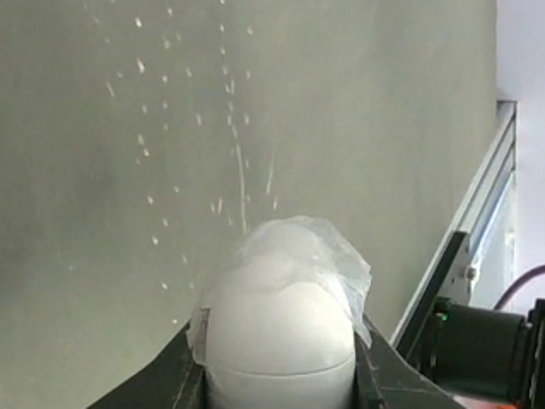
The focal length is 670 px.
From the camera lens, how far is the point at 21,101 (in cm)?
15.6

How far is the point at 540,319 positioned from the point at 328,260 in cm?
33.1

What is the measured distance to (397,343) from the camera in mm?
428

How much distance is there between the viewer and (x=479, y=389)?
425 millimetres

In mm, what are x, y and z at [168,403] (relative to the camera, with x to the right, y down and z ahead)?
(-14, 27, 91)

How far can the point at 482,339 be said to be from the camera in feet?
1.41

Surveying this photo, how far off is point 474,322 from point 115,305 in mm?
312

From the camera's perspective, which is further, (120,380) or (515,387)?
(515,387)

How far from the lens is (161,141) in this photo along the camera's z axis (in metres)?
0.20

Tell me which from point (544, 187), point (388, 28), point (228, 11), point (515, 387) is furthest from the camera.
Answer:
point (544, 187)

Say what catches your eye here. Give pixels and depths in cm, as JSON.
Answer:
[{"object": "white pebble-like charging case", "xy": [272, 322], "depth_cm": 10.3}]

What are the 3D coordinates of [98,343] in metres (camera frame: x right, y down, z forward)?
(-0.049, 0.039, 0.187)

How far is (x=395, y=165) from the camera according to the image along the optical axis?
0.39 metres

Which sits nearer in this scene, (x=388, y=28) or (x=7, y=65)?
(x=7, y=65)

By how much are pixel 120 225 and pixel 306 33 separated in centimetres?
12.8

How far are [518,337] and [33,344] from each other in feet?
1.12

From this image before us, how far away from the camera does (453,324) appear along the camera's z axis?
44.5 cm

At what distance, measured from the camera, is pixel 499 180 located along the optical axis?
65.6 cm
